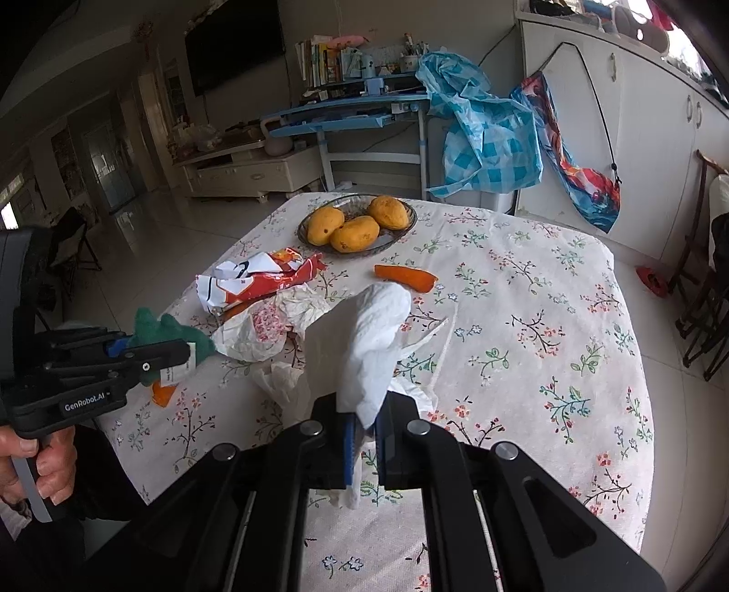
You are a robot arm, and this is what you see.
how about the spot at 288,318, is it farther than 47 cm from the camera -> No.
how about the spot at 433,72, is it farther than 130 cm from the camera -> No.
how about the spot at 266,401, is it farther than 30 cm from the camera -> No.
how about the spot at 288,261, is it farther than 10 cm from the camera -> Yes.
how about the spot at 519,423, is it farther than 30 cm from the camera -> No.
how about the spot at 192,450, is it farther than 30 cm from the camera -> No.
